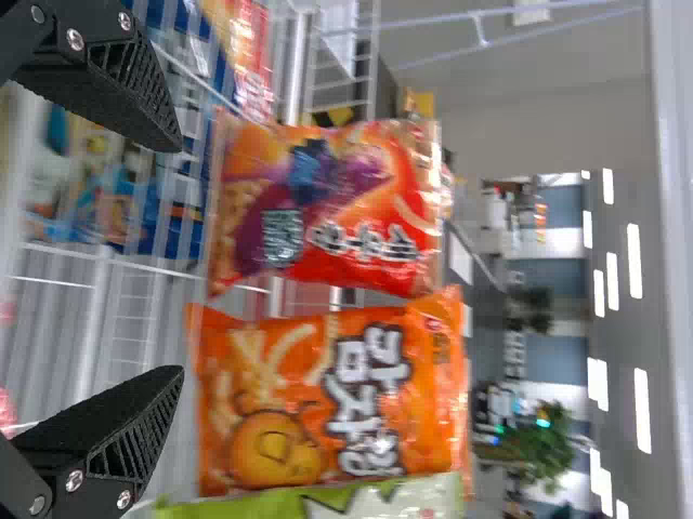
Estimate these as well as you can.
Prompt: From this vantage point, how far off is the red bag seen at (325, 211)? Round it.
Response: 0.34 metres.

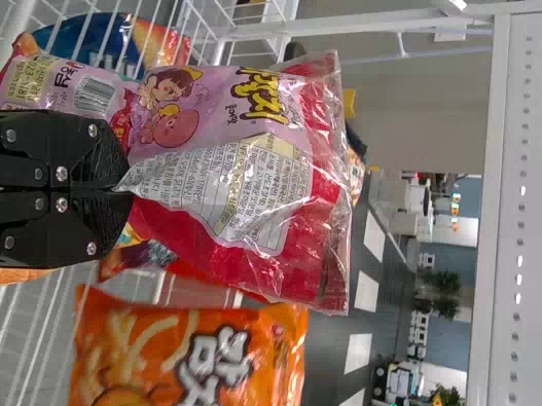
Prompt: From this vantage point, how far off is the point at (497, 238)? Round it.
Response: 0.36 metres.

